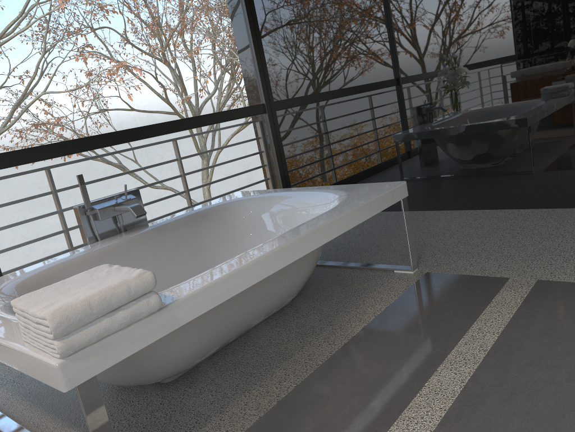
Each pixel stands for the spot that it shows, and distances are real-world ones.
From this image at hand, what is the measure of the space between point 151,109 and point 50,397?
3731 millimetres

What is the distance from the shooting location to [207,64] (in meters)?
6.00

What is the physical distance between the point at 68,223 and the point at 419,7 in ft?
11.3

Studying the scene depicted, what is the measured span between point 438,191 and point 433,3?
4.44 feet

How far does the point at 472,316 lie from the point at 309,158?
105 inches

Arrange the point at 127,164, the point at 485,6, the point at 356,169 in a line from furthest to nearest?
the point at 127,164 → the point at 356,169 → the point at 485,6

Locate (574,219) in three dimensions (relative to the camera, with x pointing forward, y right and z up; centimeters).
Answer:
(305, 176, -5)

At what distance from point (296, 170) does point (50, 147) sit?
2.21 meters

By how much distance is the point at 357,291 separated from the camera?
264 centimetres

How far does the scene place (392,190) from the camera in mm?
2564

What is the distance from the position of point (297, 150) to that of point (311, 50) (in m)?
0.89

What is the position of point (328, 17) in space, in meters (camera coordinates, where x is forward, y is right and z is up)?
(4.02, 0.33, 1.56)

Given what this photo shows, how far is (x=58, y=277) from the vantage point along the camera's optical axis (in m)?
2.39

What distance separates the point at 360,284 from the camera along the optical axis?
2721 mm

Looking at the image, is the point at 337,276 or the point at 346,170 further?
the point at 346,170

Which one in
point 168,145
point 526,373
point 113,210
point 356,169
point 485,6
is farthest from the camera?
point 168,145

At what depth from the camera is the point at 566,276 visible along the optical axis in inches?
91.1

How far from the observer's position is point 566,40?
3.03 meters

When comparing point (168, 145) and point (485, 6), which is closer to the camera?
point (485, 6)

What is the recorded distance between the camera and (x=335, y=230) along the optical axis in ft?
7.15

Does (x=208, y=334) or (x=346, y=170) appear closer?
(x=208, y=334)

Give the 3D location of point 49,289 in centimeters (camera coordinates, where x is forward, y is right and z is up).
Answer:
(148, -71, -23)

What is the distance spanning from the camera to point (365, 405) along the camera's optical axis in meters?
1.67
